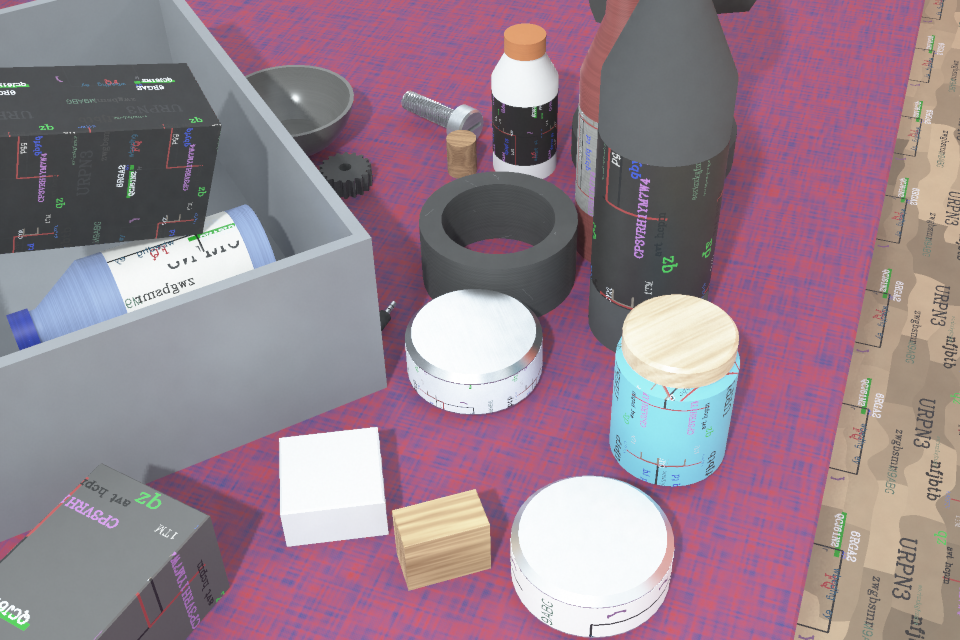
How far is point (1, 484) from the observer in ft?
2.138

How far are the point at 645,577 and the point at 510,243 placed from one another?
31.9 cm

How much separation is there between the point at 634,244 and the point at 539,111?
200 mm

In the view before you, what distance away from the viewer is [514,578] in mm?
635

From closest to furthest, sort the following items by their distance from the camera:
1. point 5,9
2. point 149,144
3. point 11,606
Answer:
point 11,606
point 149,144
point 5,9

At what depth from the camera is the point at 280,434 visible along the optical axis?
0.731m

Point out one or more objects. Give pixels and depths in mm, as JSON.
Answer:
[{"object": "jar", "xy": [674, 389], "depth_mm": 640}]

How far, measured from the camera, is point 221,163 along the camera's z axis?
935 millimetres

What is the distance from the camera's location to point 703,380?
635mm

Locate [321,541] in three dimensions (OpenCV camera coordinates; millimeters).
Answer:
(-88, 122, 669)

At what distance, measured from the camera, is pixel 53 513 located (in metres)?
0.610

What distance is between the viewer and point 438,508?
63.7 cm

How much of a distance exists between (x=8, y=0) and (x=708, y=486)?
83.5 cm

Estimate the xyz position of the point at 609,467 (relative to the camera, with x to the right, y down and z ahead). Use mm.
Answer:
(76, 86, 706)

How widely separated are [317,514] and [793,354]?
12.69 inches

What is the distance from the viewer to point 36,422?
0.638 metres

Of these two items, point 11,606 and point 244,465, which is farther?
point 244,465

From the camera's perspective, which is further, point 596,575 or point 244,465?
point 244,465
